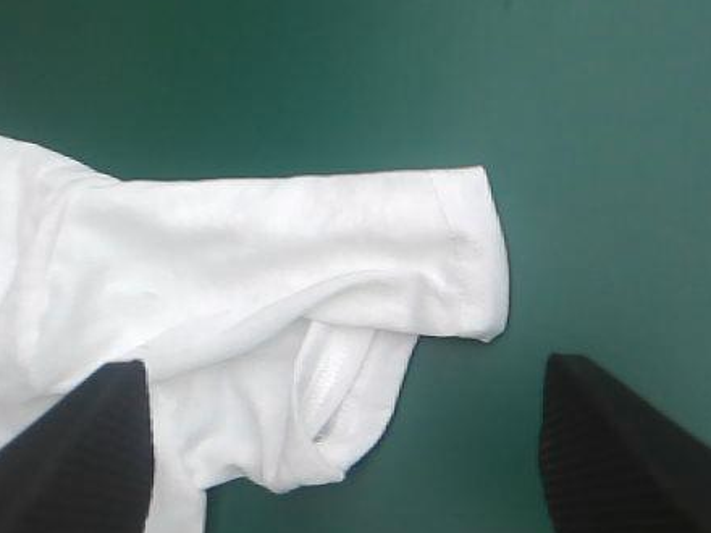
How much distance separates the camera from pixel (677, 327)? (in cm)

~27.1 cm

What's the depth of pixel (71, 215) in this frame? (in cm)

~32.3 cm

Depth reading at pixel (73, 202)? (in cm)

~32.4 cm

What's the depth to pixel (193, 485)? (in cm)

~30.4 cm

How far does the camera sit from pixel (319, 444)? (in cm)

~29.0 cm

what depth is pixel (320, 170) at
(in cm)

~30.4 cm

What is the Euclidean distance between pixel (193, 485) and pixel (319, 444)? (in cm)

~5.3 cm

